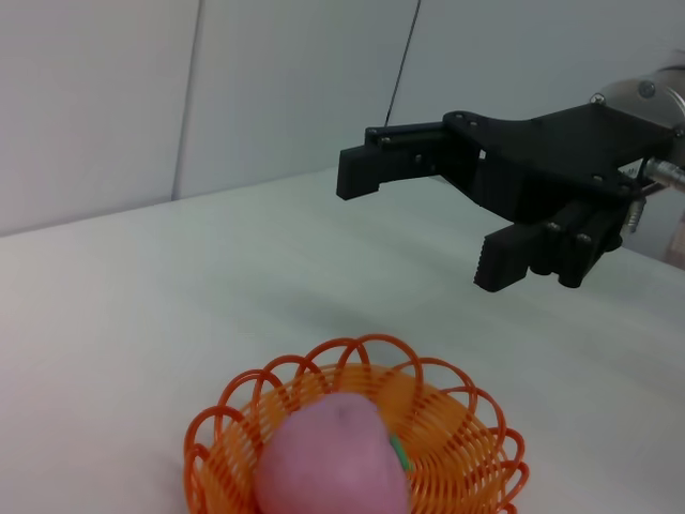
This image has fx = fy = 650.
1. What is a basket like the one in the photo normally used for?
Holding fruit or small items
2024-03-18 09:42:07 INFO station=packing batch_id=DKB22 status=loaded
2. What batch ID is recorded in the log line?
The batch ID is DKB22.
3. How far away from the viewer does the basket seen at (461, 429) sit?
The basket seen at (461, 429) has a depth from the camera of 31.3 cm.
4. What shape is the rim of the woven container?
Round, with looped edges
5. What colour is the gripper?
The gripper is black.
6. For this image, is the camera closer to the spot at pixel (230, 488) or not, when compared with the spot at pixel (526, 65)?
Yes.
